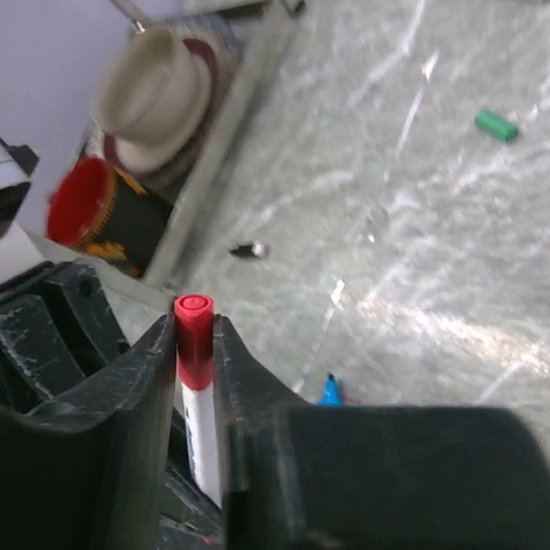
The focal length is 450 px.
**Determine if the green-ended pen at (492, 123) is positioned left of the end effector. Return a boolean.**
False

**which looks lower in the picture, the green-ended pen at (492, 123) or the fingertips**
The fingertips

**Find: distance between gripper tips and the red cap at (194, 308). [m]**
0.013 m

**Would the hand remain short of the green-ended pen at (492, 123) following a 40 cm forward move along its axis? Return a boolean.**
False

